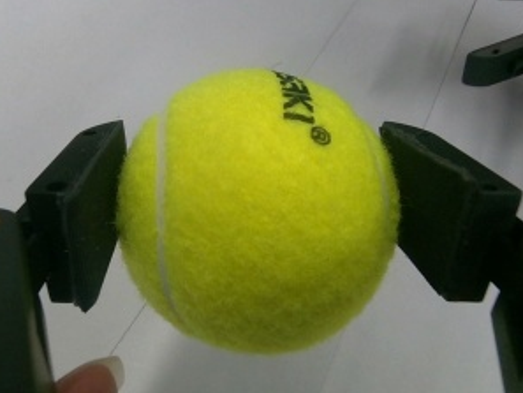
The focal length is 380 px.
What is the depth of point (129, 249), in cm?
9.1
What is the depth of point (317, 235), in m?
0.077
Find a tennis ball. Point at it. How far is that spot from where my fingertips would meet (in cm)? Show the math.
Where the fingertips would meet: at (244, 165), depth ≈ 10.8 cm
Tennis ball: at (259, 194), depth ≈ 7.6 cm
Forward = object depth − fingertip depth = 7.6 − 10.8 = -3.2 cm
Right of the fingertips ≈ 0.2 cm
Down from the fingertips ≈ 0.7 cm
Straight-line distance = √(forward² + right² + down²) = √((-3.2)² + 0.2² + 0.7²) = 3.3 cm
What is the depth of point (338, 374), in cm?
18.5
